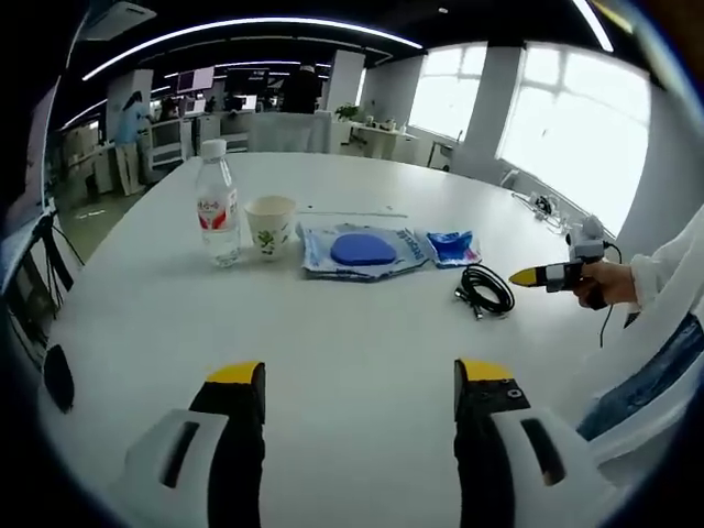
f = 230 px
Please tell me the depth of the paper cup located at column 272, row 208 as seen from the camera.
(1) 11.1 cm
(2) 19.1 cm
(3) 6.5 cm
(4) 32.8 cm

(4) 32.8 cm

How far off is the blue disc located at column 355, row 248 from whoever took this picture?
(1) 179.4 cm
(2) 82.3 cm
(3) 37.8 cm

(3) 37.8 cm

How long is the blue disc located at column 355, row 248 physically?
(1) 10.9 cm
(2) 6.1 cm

(1) 10.9 cm

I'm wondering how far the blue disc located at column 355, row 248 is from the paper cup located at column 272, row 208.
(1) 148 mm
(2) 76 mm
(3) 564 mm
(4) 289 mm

(1) 148 mm

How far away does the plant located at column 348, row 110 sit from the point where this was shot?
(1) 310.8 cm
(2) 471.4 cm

(1) 310.8 cm

